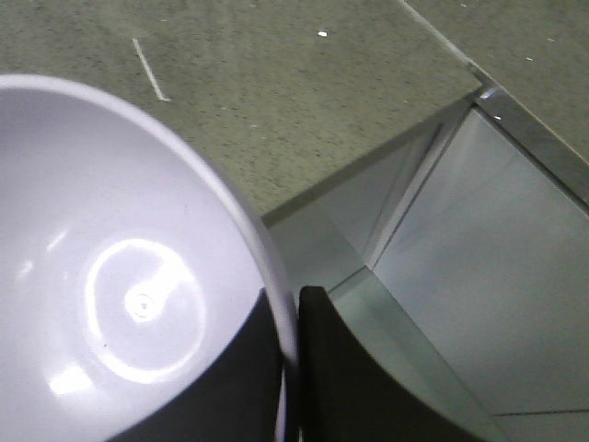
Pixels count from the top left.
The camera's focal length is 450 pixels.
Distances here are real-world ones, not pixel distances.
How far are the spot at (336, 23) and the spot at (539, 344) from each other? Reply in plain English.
My estimate is 0.536 meters.
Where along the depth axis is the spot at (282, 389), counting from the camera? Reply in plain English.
0.098 meters.
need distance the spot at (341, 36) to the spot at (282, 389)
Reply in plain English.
~0.460 meters
